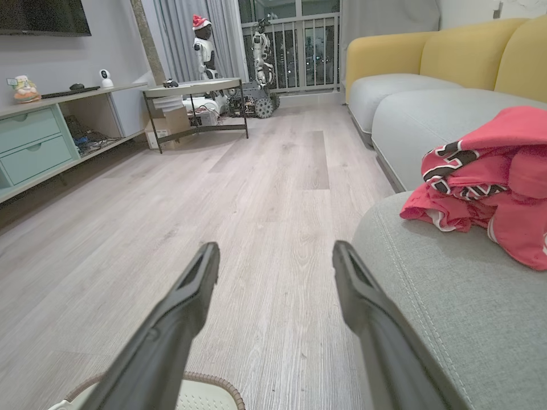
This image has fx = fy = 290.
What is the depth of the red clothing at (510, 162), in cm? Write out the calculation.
Real size ≈ 14.9 cm
Edge pixels: (485, 227), (532, 107)
Size in the image = √((532 - 485)² + (227 - 107)²) = 129 px
Depth = focal length · real size / size in the image = 290 · 14.9 / 129 = 33.5 cm
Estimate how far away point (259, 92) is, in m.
3.225
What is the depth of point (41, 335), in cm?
75.6
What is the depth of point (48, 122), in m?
1.503
